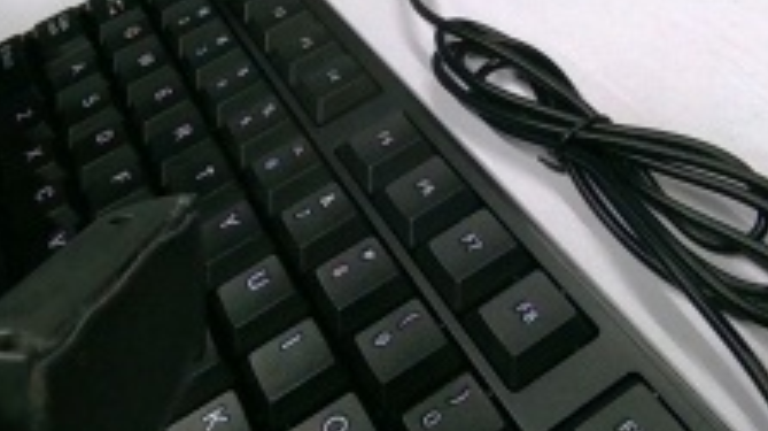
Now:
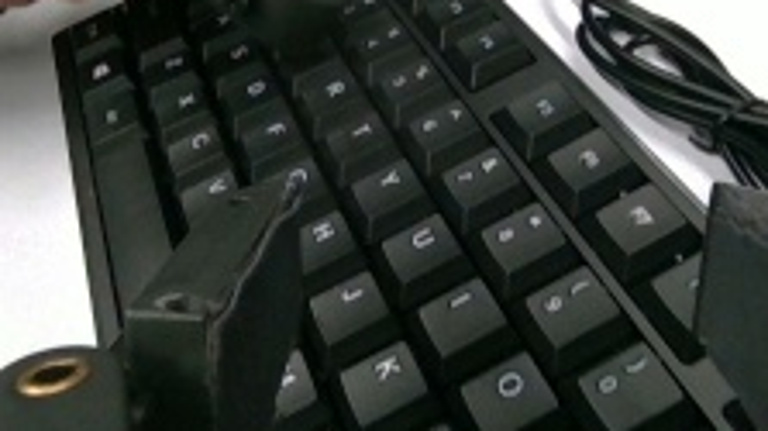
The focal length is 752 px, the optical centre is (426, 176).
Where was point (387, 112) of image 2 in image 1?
[232, 152]
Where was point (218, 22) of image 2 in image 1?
[73, 71]
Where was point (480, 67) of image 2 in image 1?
[326, 101]
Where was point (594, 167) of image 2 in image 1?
[428, 195]
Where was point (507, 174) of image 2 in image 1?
[346, 207]
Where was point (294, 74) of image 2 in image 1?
[146, 117]
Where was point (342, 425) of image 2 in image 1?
out of view
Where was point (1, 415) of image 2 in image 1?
on the gripper
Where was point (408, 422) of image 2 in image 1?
out of view
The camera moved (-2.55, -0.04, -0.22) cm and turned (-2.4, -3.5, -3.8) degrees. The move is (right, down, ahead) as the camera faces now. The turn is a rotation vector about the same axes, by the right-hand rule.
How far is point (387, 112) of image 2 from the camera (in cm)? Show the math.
In image 1: (232, 152)
Lens distortion: small
Corrected for the turn = (232, 152) rotated by (2.4, 3.5, 3.8) degrees = (283, 110)
Parallax in x = 283 - 387 = -104 px
Pixels from centre = 283 - 426 = -143 px
Depth = (focal length * move right - pixels from centre * move ahead) / parallax = (752 * (-2.55) - (-143) * (-0.22)) / (-104) = (-1917.6 - 31.46) / (-104) = -1949.06 / (-104) = 18.7 cm
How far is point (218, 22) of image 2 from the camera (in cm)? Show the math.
In image 1: (73, 71)
Lens distortion: small
Corrected for the turn = (73, 71) rotated by (2.4, 3.5, 3.8) degrees = (134, 21)
Parallax in x = 134 - 218 = -84 px
Pixels from centre = 134 - 426 = -292 px
Depth = (focal length * move right - pixels from centre * move ahead) / parallax = (752 * (-2.55) - (-292) * (-0.22)) / (-84) = (-1917.6 - 64.24) / (-84) = -1981.84 / (-84) = 23.6 cm
